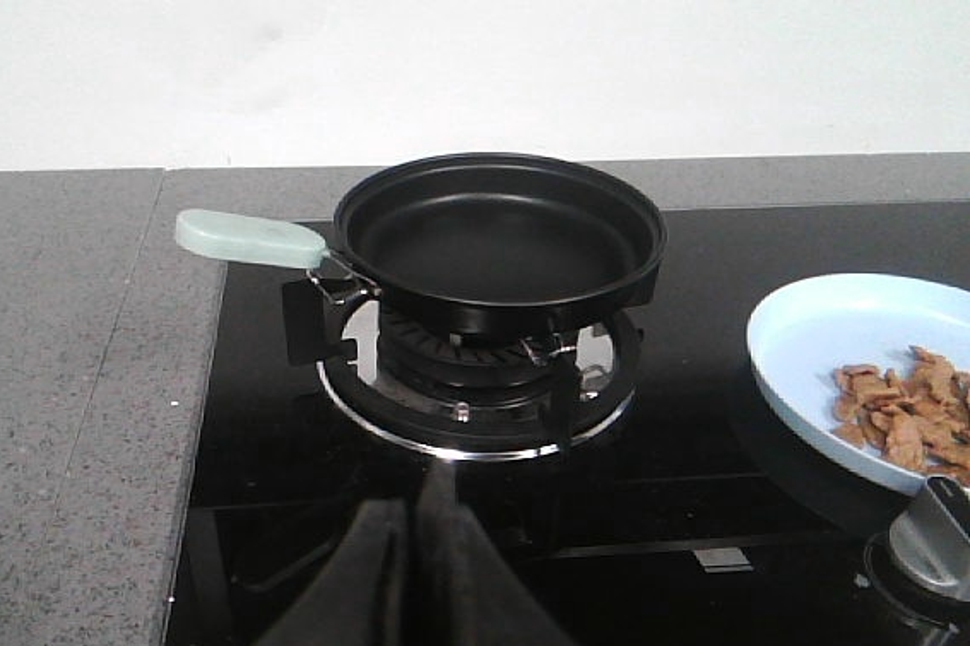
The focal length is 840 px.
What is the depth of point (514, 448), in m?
0.40
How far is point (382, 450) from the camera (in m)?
0.41
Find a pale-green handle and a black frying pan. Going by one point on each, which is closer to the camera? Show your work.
Pale-green handle: at (214, 234), depth: about 34.1 cm
Black frying pan: at (496, 246), depth: about 46.3 cm
Compare the depths: 34.1 < 46.3
Answer: pale-green handle
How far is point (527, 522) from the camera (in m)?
0.38
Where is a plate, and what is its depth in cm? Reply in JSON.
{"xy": [816, 325], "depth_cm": 48.8}
